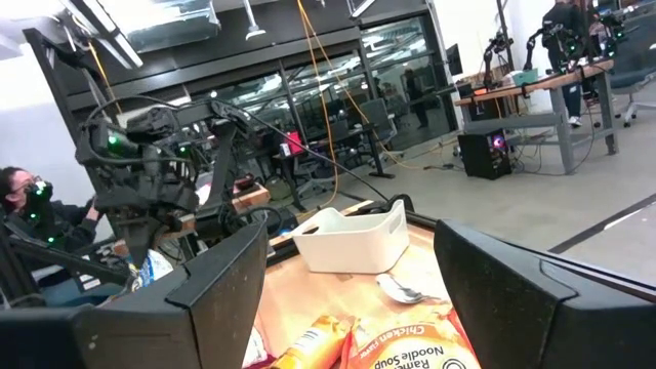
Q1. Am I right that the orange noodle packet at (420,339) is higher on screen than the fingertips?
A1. no

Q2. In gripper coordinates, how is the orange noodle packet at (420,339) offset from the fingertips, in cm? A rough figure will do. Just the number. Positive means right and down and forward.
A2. [+8, +20, +15]

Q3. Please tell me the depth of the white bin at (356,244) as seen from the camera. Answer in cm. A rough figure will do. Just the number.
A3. 55

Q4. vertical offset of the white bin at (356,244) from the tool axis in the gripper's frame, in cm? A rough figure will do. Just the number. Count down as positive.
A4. +23

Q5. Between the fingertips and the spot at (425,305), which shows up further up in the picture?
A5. the fingertips

